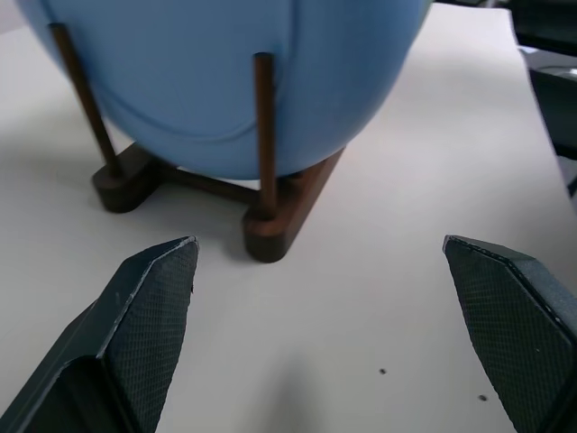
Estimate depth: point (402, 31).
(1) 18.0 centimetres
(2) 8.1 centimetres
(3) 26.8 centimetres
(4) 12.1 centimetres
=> 4
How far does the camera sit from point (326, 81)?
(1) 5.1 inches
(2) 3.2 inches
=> 1
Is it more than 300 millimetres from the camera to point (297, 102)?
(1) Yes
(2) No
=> 2
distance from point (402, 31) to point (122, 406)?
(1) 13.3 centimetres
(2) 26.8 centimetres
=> 1
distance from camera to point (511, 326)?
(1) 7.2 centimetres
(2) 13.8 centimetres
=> 1
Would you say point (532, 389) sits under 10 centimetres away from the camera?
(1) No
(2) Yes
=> 2
